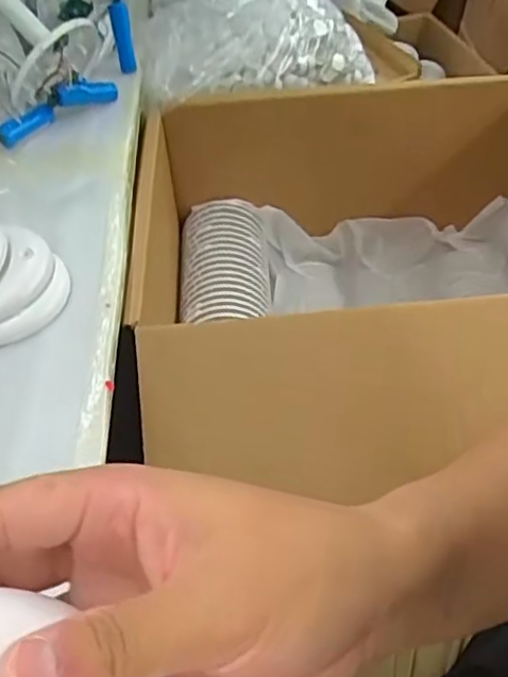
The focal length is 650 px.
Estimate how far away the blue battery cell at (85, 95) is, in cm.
67.4
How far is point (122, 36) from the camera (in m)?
0.70
